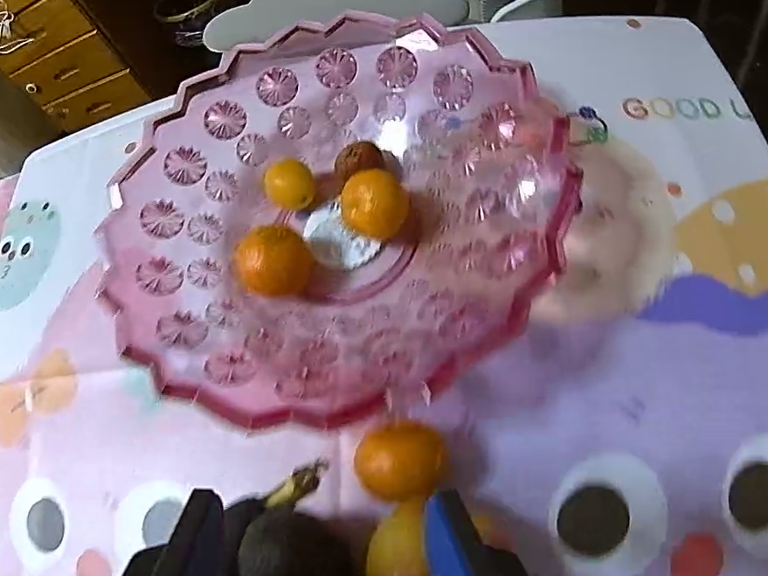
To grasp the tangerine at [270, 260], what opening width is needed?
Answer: 4.6 centimeters
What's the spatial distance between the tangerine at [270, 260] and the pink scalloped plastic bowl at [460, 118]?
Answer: 14.7 centimeters
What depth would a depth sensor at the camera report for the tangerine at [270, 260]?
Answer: 30.3 centimeters
